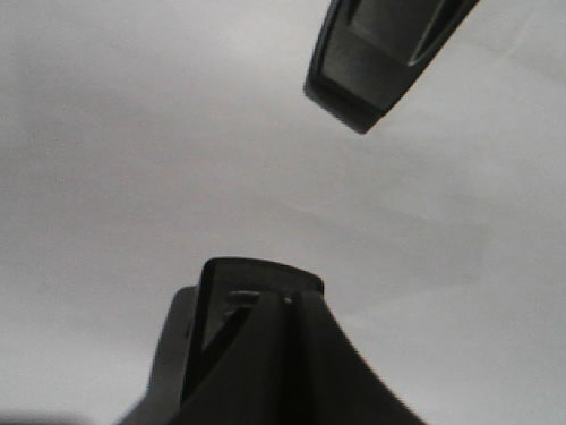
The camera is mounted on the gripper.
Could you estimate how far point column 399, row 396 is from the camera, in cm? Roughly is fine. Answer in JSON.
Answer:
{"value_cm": 19}
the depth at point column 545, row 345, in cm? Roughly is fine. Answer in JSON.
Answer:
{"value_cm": 21}
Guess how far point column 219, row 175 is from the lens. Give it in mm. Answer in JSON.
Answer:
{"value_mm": 203}
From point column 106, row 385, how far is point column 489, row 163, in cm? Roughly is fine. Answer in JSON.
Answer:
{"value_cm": 17}
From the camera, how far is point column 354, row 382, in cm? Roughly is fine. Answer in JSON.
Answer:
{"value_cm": 8}
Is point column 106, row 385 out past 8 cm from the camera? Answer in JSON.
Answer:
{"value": true}
